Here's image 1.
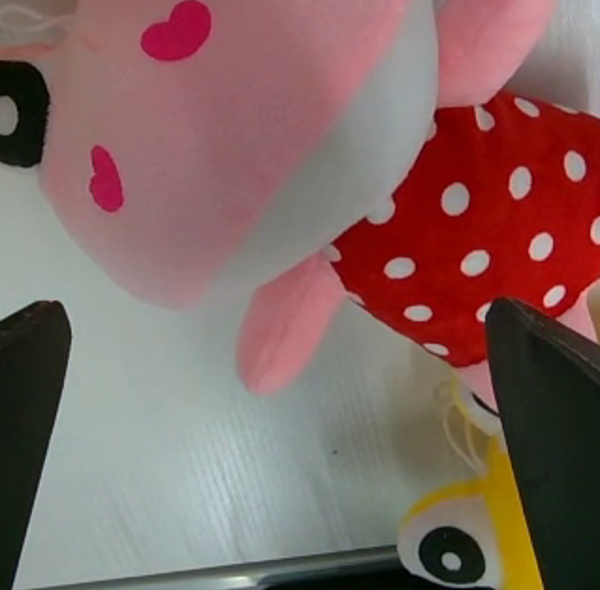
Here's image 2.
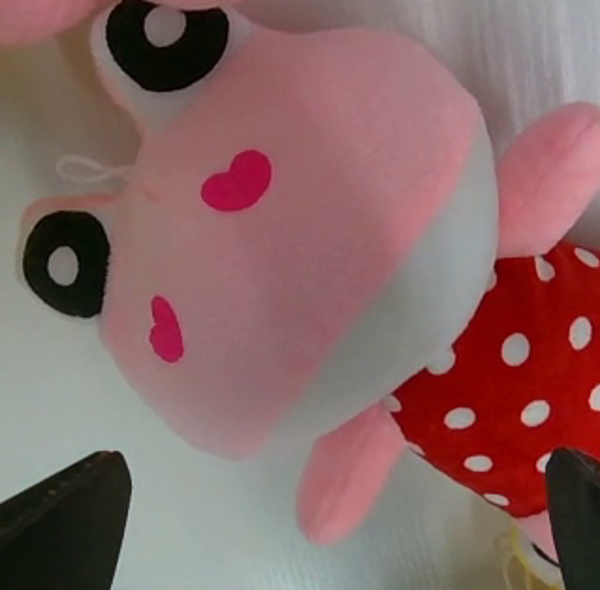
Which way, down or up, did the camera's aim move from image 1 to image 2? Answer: up
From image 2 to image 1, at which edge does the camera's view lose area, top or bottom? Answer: top
